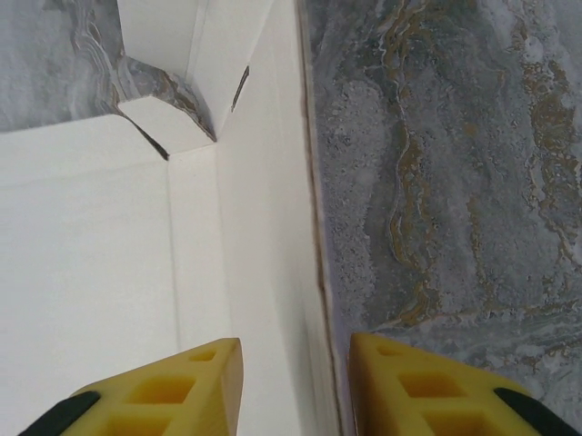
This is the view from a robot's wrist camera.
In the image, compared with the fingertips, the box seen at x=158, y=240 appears higher.
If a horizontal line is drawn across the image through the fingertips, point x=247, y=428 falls below it.
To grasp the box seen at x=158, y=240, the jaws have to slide left.
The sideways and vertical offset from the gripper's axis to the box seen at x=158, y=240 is 8.9cm to the left and 4.1cm down.
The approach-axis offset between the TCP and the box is 13.7cm.
